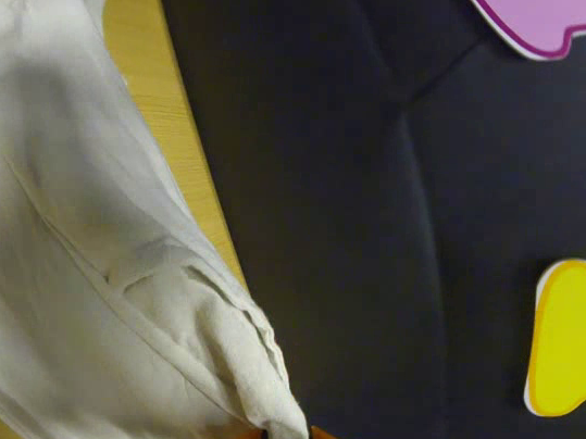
<question>Estimate, in the real 3D scene, the distance from the point at [195, 38] to the point at [371, 326].
A. 45.2 cm
B. 22.6 cm</question>
<answer>A.</answer>
<question>How far does the point at [345, 199] sit from the point at [527, 182]?
A. 38.0 cm
B. 17.5 cm</question>
<answer>B.</answer>
<question>Work out how far the point at [345, 199] is from the camera's viewpoint.
A. 19.9 cm
B. 34.2 cm</question>
<answer>B.</answer>
<question>how far is it the point at [234, 47] to the point at [191, 159]
A. 34.5 cm
B. 74.4 cm
C. 7.4 cm
D. 16.0 cm</question>
<answer>D.</answer>
